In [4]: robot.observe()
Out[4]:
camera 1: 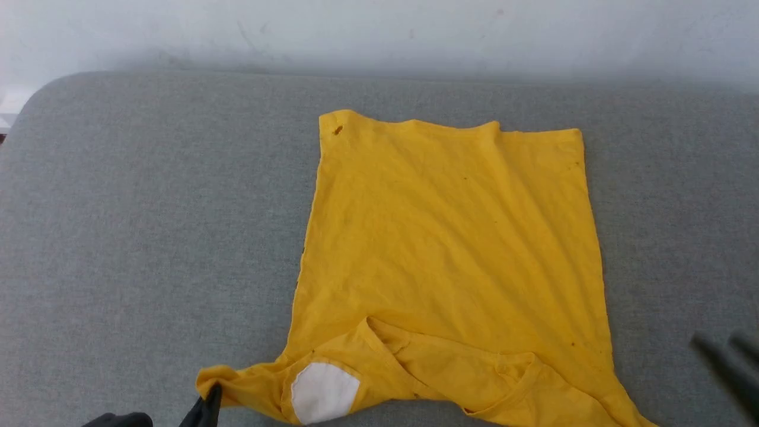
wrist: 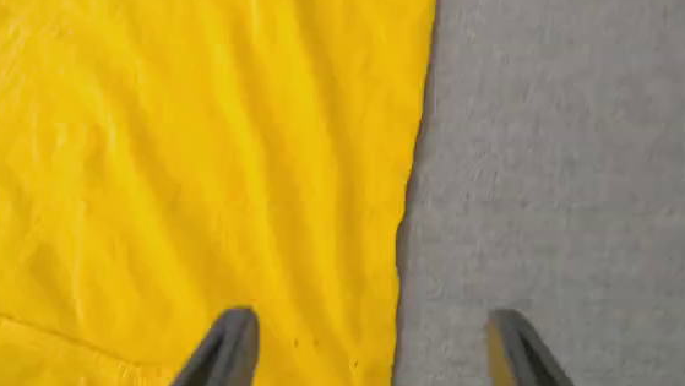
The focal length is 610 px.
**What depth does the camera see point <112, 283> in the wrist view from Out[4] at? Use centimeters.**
27.1cm

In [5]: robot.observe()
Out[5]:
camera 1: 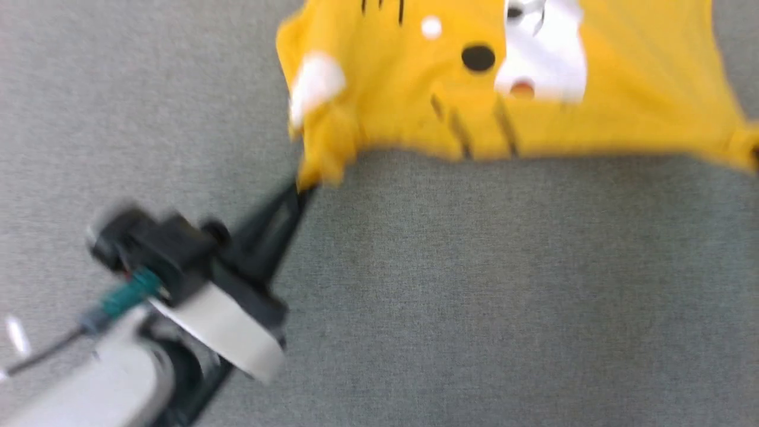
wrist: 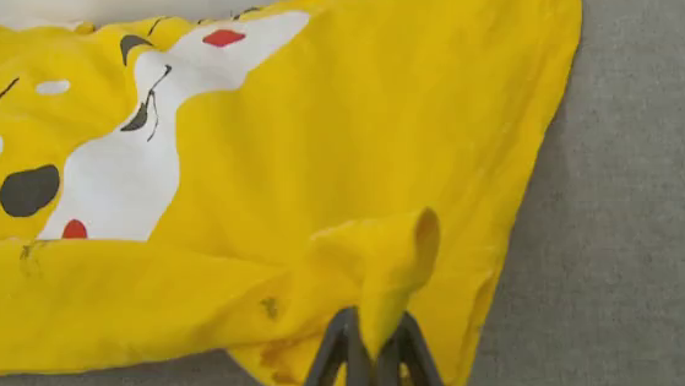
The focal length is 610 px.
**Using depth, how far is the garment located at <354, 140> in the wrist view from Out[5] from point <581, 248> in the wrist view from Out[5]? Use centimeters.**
9.5cm

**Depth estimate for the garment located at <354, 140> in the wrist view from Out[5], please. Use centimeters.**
24.1cm

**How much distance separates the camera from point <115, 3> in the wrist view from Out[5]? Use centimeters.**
48.4cm

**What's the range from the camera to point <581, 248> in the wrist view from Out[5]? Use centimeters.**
20.3cm

